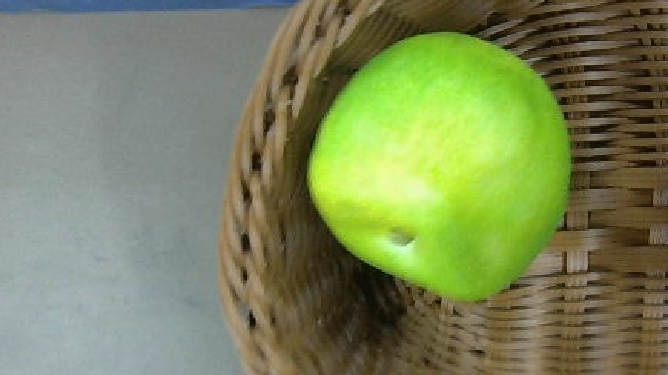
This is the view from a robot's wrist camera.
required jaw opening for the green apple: 3.1 inches
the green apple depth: 8.0 inches
